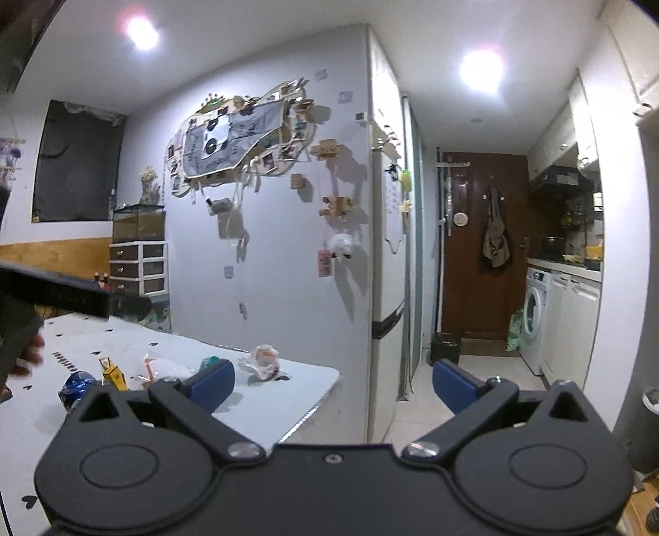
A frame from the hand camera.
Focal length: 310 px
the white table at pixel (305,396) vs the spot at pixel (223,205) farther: spot at pixel (223,205)
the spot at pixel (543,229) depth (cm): 260.9
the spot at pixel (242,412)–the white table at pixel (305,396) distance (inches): 4.6
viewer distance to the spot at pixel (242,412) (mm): 441
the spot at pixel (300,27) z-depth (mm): 1012
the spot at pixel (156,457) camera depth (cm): 4.7
